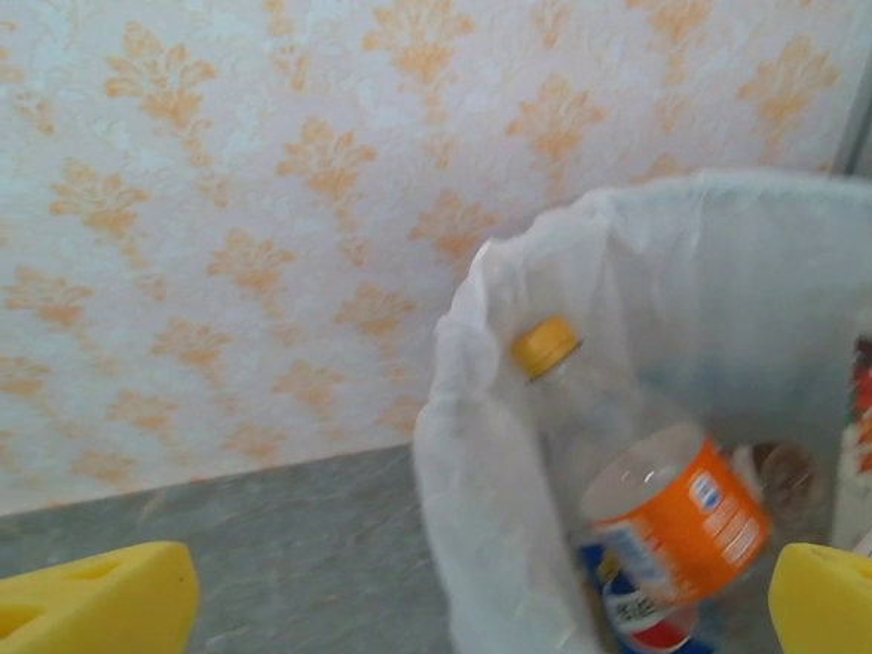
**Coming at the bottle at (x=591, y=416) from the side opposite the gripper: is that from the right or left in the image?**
Right

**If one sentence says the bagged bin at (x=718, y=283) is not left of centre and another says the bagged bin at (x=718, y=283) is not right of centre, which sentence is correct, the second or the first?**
The first

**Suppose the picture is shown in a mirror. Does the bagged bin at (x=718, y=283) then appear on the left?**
Yes

